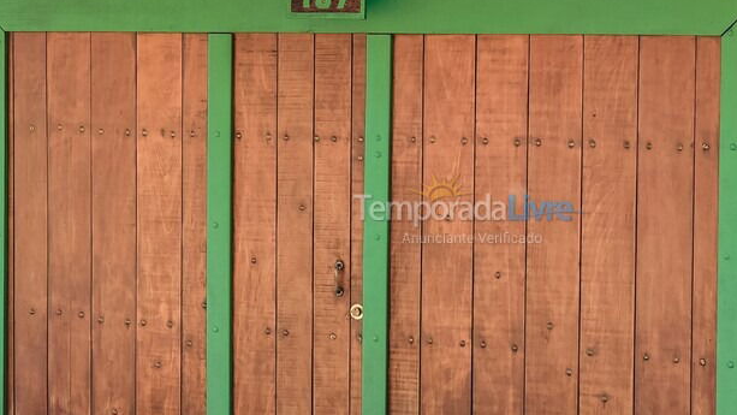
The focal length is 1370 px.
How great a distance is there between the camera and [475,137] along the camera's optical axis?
524cm

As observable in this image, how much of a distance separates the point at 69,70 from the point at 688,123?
259cm

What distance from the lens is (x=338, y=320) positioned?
5502mm

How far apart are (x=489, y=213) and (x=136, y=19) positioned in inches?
65.9

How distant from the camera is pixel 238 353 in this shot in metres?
5.68

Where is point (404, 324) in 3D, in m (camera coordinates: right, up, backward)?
(0.14, -0.46, -5.41)

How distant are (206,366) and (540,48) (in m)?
1.90

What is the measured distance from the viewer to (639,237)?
505 cm

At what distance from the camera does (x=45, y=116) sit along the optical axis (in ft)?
19.3

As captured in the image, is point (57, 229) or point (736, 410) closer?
point (736, 410)

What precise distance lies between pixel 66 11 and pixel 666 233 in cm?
264

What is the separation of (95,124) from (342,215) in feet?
3.78

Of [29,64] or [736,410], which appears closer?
[736,410]

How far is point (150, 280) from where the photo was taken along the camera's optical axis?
5.79 metres

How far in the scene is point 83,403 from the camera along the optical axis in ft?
19.5

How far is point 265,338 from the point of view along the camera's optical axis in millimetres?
5626

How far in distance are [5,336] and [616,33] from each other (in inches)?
115

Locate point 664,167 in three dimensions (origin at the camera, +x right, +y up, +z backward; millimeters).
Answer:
(1090, 145, -4990)

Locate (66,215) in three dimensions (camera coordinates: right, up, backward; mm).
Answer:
(-1269, -33, -5903)

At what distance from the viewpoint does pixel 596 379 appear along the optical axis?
5.16 meters
